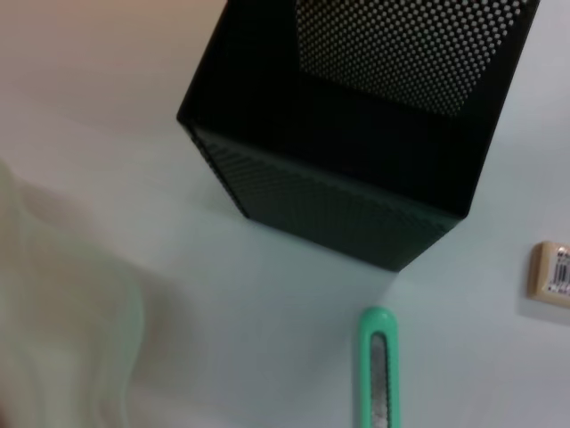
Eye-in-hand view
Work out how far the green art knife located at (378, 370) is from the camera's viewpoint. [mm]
about 219mm

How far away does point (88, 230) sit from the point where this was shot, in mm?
about 245mm

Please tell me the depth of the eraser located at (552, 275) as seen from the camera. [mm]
about 215mm

